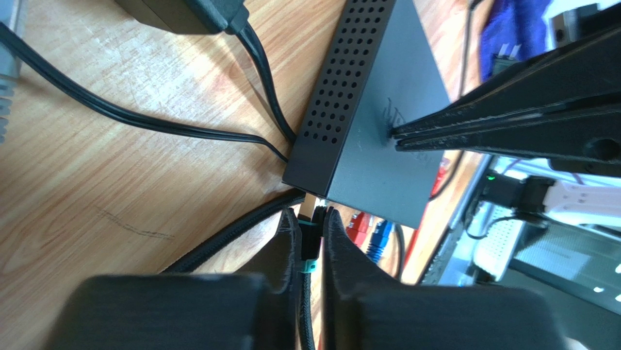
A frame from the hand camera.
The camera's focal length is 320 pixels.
Input: Compute the depth of the pale-tipped plug near (312, 204) in camera coordinates. Give it in cm.
Output: Depth: 13.6 cm.
Input: How far into the scene is pixel (86, 42), counting from the camera? Give it in cm.
Output: 7.6 cm or so.
Input: Estimate the distance between the camera and pixel (458, 60). Give it in cm.
Output: Depth: 29.9 cm.
Input: For this image, determine the depth of pixel (599, 120). Give it in cm.
Output: 10.7 cm or so.
Input: How far back from pixel (272, 171) is pixel (394, 245) along the optical axis? Give it in cm.
Output: Pixel (394, 245) sits 18.5 cm further back.
Input: distance from the pale-tipped plug near (312, 204) to pixel (599, 120)? Give it in cm.
Output: Straight line: 10.7 cm.
Input: Tell me the distance between the camera and pixel (145, 68). Give it in cm.
Output: The depth is 8.9 cm.
Input: What's the depth of pixel (521, 105) in this frame? Give it in cm.
Output: Approximately 12.1 cm.
